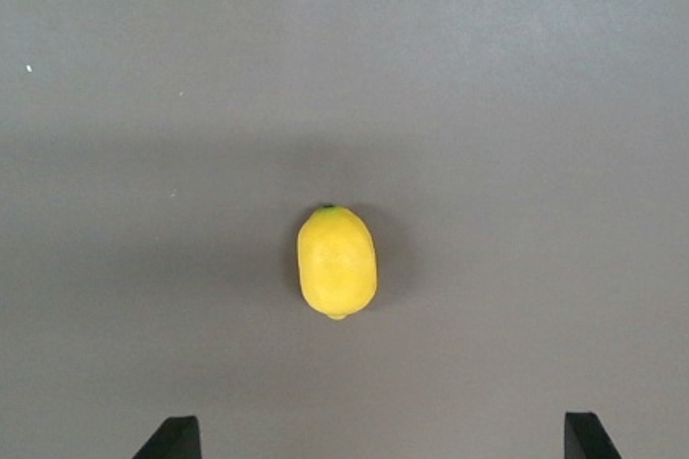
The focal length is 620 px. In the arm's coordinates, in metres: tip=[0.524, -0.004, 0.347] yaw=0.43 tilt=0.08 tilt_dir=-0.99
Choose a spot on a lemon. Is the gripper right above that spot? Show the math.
Lemon: at (335, 244)
Going straight down, the gripper lands at: (400, 188)
Error right in the image: about -0.049 m
Error up in the image: about -0.034 m
Image right, in the arm's axes = (cos(yaw), sin(yaw)) = (cos(0.43), sin(0.43)) = (0.909, 0.417)
Image up, in the arm's axes = (-sin(yaw), cos(yaw)) = (-0.417, 0.909)
Move = error right * image right + error up * image up = -0.049 * (0.909, 0.417) + (-0.034) * (-0.417, 0.909) = (-0.030, -0.051) m
New position = tip + move = (0.524, -0.004) + (-0.030, -0.051) = (0.494, -0.055) m
Length of the move = sqrt((-0.030)^2 + (-0.051)^2) = 0.059 m
Lined up (within 0.02 m)? 0.059 >= 0.02, so no
